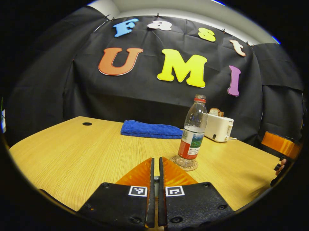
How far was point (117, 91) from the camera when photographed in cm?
58.4

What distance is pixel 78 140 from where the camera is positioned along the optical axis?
0.274 m

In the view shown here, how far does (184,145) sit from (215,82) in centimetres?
64.9

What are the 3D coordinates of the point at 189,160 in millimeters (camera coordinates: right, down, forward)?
(89, 132, 228)

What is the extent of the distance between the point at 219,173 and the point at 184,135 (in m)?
0.165

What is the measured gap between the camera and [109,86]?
1.898 ft

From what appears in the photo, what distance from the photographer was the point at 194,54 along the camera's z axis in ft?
1.942

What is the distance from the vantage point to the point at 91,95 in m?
0.576

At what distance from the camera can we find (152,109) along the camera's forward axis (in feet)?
2.006

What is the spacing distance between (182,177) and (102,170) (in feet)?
0.584

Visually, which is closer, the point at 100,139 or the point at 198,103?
the point at 198,103

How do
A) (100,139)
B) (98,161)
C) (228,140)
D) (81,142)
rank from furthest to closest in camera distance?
(228,140), (100,139), (81,142), (98,161)

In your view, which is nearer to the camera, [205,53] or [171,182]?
[171,182]

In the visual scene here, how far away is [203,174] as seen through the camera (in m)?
0.196

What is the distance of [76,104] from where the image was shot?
583mm

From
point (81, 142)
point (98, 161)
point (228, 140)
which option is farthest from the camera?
point (228, 140)

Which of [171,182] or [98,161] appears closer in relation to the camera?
[171,182]

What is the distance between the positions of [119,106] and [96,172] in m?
0.486

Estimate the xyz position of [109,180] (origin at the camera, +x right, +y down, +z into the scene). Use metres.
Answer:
(-0.089, 0.145, 0.149)

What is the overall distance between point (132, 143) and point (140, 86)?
0.396m

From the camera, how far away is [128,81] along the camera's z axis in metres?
0.589

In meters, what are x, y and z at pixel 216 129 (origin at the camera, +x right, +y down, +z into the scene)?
(0.327, 0.085, 0.466)

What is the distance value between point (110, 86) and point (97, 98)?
0.121 m
